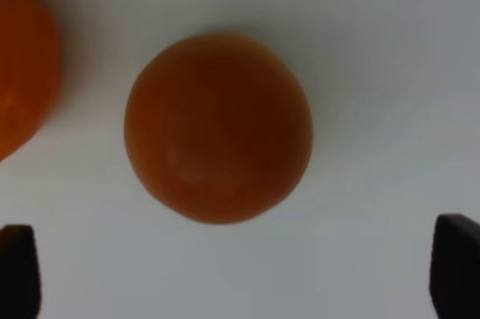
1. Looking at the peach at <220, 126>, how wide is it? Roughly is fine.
0.07 m
